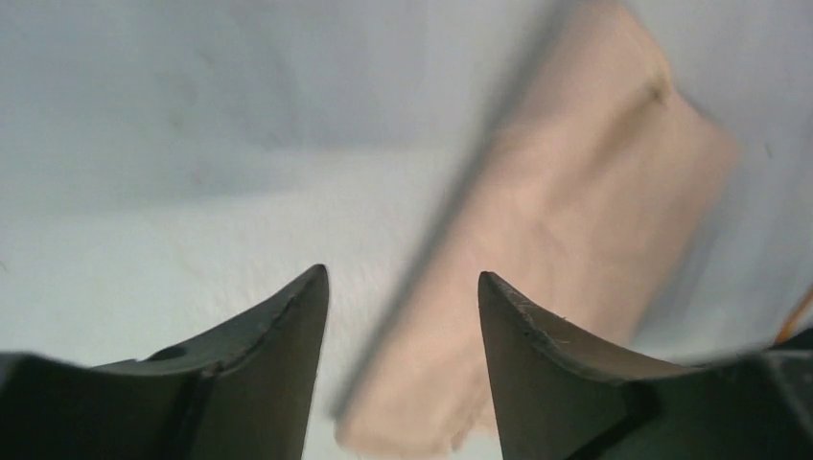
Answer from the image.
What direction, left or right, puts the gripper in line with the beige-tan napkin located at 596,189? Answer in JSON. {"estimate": "right"}
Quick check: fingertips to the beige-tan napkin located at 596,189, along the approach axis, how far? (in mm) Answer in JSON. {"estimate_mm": 99}
